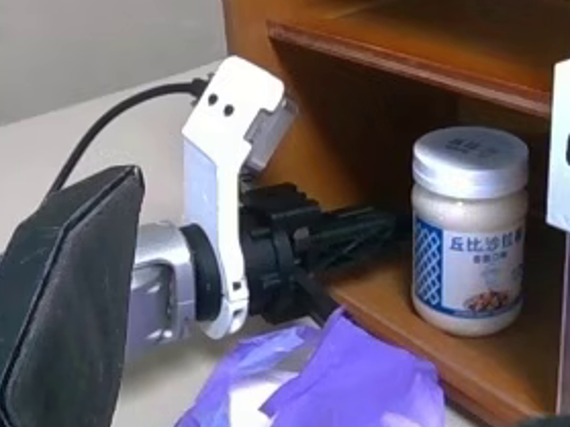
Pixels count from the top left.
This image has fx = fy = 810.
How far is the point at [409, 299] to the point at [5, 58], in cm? Around 60.0 cm.
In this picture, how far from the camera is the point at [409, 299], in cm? Roughly 39.9 cm.
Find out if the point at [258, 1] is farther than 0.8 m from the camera no
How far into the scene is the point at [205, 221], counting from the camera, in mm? I'd estimate 364 mm.
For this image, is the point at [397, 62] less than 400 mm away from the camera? yes
